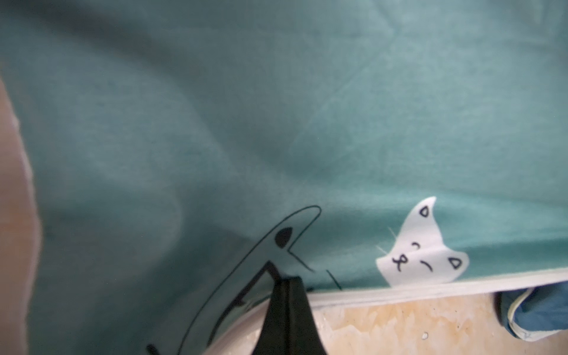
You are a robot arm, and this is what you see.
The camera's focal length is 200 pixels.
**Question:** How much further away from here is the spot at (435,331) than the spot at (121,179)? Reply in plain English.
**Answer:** With the spot at (121,179) set to zero depth, the spot at (435,331) sits at 9.7 cm.

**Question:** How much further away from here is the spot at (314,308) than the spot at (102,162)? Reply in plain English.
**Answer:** With the spot at (102,162) set to zero depth, the spot at (314,308) sits at 2.7 cm.

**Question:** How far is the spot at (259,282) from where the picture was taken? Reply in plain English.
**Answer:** In camera coordinates, the spot at (259,282) has a depth of 9.4 cm.

